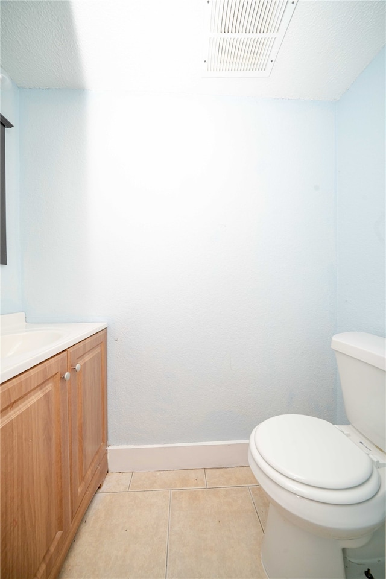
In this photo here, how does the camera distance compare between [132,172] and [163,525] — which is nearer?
[163,525]

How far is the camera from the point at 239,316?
1494 mm

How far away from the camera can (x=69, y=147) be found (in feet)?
4.67

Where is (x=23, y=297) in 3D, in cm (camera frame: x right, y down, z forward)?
(-95, 5, 142)

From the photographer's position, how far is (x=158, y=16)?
41.4 inches

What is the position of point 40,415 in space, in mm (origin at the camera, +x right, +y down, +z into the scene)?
(-453, 374, 746)

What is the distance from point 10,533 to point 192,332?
1030 mm

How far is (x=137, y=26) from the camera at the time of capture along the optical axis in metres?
1.09

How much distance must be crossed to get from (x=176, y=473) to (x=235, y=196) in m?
1.63

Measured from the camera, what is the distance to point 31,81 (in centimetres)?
136

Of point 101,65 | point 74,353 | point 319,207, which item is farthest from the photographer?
point 319,207

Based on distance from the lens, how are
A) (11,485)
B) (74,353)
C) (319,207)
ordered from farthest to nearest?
1. (319,207)
2. (74,353)
3. (11,485)

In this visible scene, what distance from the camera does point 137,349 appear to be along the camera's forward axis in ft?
4.80

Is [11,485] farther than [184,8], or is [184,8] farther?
[184,8]

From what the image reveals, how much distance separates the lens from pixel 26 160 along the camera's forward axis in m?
1.41

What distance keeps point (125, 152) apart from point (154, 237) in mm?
507

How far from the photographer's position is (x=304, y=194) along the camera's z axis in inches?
59.8

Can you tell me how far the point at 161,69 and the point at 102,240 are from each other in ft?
3.08

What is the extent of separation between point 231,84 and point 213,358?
5.06 feet

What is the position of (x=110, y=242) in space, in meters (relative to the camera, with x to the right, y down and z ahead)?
(-0.48, -0.27, 1.45)

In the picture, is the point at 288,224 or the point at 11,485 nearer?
the point at 11,485

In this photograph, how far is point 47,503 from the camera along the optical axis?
780mm

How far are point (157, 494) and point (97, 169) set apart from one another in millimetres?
1769
